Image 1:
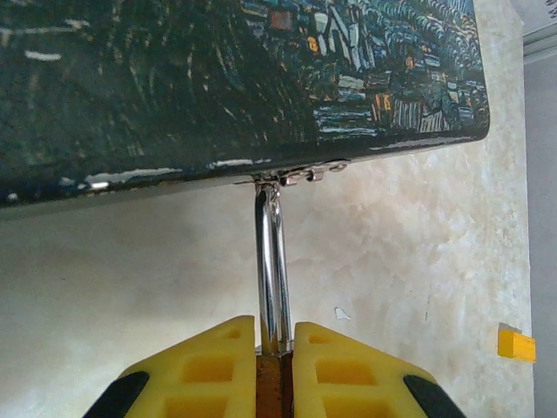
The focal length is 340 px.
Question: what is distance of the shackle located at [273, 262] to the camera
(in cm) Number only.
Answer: 8.9

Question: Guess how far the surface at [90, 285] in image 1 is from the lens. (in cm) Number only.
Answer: 12.3

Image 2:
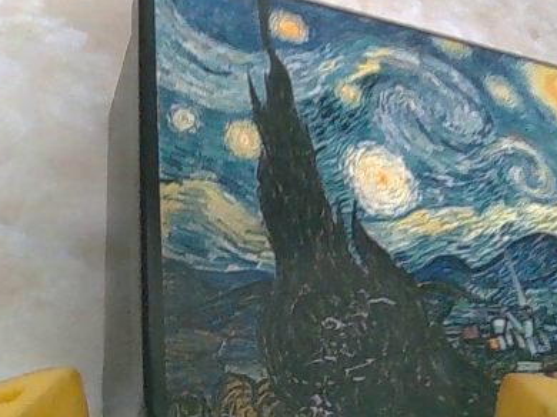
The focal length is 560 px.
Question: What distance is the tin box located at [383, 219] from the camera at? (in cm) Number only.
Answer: 19.9

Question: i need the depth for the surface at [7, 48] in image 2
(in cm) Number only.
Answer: 26.9

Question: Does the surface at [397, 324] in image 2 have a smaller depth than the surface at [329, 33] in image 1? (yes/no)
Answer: No

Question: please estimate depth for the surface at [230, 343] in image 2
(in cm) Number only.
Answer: 15.6

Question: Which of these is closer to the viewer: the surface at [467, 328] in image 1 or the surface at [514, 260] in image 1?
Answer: surface at [467, 328] in image 1

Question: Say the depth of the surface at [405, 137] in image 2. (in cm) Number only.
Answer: 22.3

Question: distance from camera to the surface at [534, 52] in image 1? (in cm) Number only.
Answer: 61.4

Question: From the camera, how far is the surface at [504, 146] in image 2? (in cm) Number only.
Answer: 24.7

